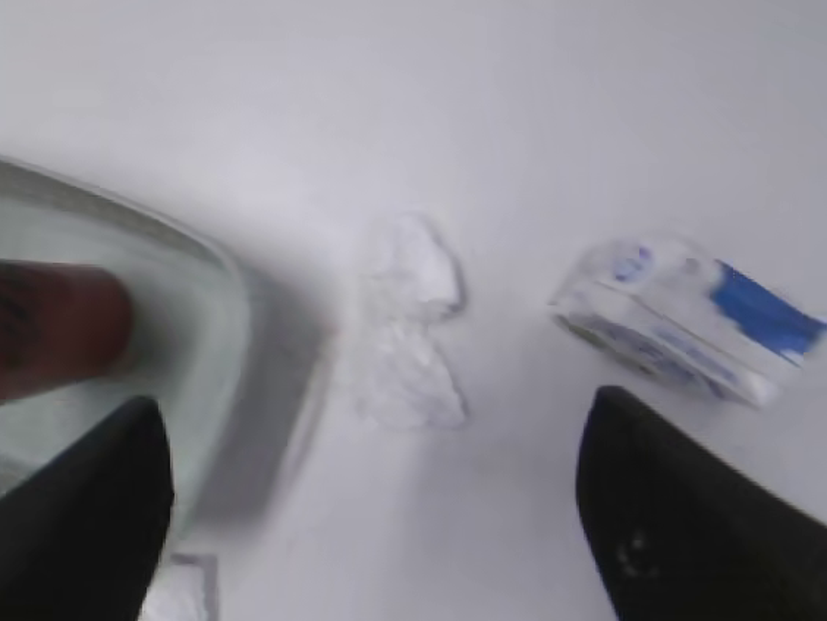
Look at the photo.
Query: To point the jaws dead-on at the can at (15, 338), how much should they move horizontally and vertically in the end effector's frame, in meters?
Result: To center the can at (15, 338) on the tool axis, the gripper moves 0.119 m to the left and 0.039 m down.
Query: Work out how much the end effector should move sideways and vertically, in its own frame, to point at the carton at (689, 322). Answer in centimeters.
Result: To line the gripper up with the carton at (689, 322) in its own frame, it should move 10.4 cm to the right and 3.1 cm down.
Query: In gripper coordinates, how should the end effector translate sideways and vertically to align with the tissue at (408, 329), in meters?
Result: The alignment correction needed for the tissue at (408, 329) in gripper coordinates is 0.017 m to the right and 0.073 m down.
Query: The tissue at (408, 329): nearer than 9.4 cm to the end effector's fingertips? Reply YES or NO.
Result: NO
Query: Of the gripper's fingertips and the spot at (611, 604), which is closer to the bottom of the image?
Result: The spot at (611, 604) is closer to the bottom edge than the gripper's fingertips.
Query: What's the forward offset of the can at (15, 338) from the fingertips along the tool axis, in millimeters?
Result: The forward distance from the fingertips along the tool axis to the can at (15, 338) is 120 mm.
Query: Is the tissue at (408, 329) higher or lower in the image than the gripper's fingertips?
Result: In the image, the tissue at (408, 329) appears higher than the gripper's fingertips.
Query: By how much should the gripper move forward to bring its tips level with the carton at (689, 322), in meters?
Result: The remaining forward travel before the fingers are even with the carton at (689, 322) is 0.110 m.
